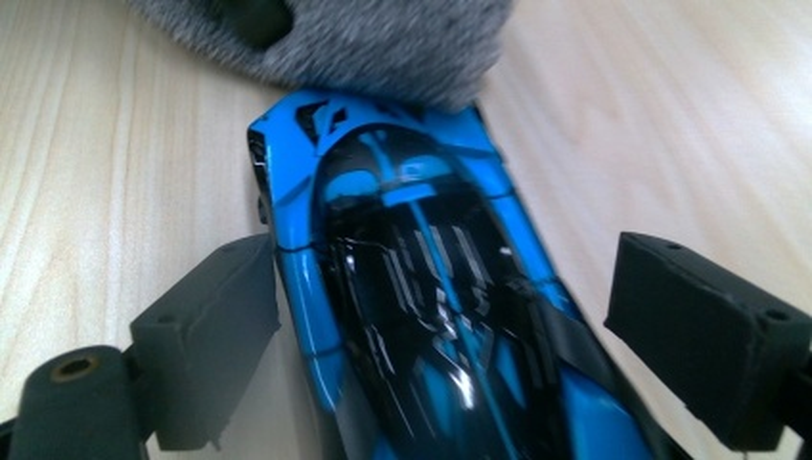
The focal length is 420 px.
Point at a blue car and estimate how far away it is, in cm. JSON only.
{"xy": [464, 370], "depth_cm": 8.5}
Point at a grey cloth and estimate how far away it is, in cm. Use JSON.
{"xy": [405, 50], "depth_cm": 11.4}
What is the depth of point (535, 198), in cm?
13.7
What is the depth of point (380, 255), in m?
0.095
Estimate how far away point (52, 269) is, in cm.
11.6
